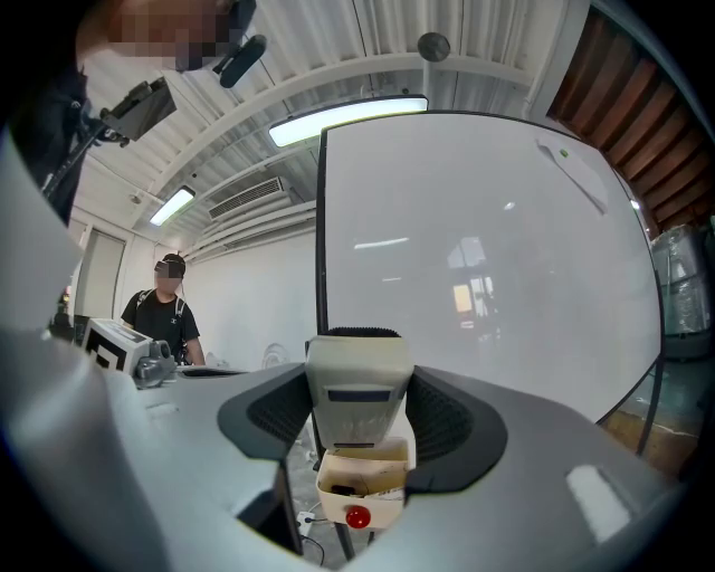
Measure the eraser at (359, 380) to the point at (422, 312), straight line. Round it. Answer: ~8 inches
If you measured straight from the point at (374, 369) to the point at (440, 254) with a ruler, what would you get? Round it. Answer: It's about 10 inches.
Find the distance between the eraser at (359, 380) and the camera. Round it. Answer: Around 3 inches.
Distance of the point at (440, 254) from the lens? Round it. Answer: I'd estimate 10 inches.
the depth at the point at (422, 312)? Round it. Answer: The camera is 10 inches from the point at (422, 312).
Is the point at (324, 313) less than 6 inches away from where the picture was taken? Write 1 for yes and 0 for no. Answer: 0
